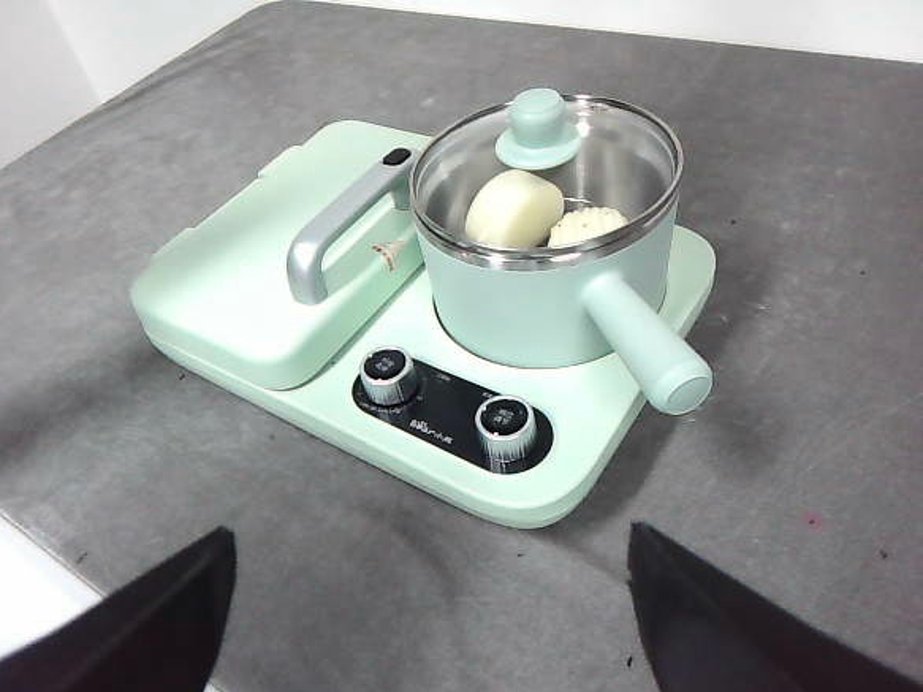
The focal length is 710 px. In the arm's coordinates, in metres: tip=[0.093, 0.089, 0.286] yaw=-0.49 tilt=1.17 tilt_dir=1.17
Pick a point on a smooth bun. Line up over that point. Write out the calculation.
Smooth bun: pixel (515, 206)
Where the gripper would land: below the picture
Offset right in the picture ≈ 0.023 m
Offset up in the picture ≈ 0.317 m
Picture right, in the arm's axes = (cos(yaw), sin(yaw)) = (cos(-0.49), sin(-0.49)) = (0.882, -0.471)
Picture up, in the arm's axes = (-sin(yaw), cos(yaw)) = (0.471, 0.882)
Move = offset right * picture right + offset up * picture up = 0.023 * (0.882, -0.471) + 0.317 * (0.471, 0.882) = (0.170, 0.269) m
Target = tip + move = (0.093, 0.089) + (0.170, 0.269) = (0.263, 0.358) m
Distance to move = sqrt(0.170^2 + 0.269^2) = 0.318 m
Lined up before the move (within 0.02 m)? 0.318 >= 0.02, so no
